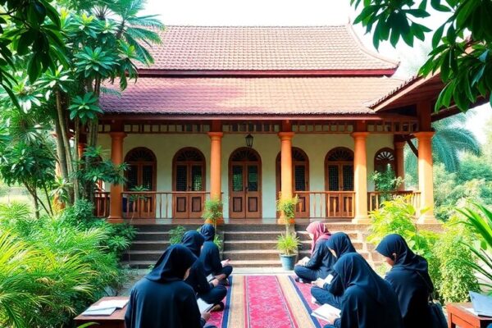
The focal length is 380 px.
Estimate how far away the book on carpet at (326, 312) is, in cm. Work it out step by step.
Edges: (316, 308), (339, 317)
Real size ≈ 28.3 cm
Apparent size = √((339 − 316)² + (317 − 308)²) = 25 px
Distance = focal length × real size ÷ apparent size = 380 × 28.3 ÷ 25 = 430.2 cm
